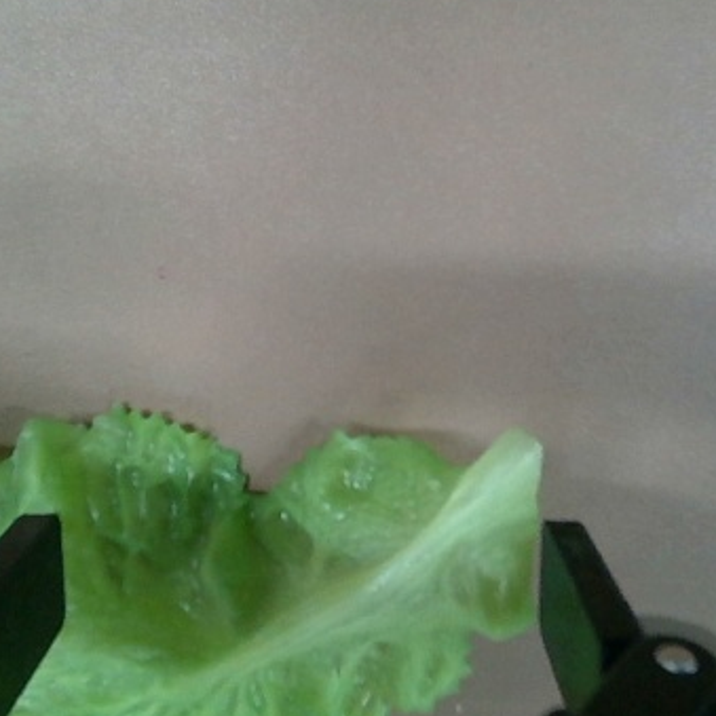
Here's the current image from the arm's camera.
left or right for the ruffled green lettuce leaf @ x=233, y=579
Left.
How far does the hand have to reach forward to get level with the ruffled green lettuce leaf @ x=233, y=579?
0.7 centimetres.
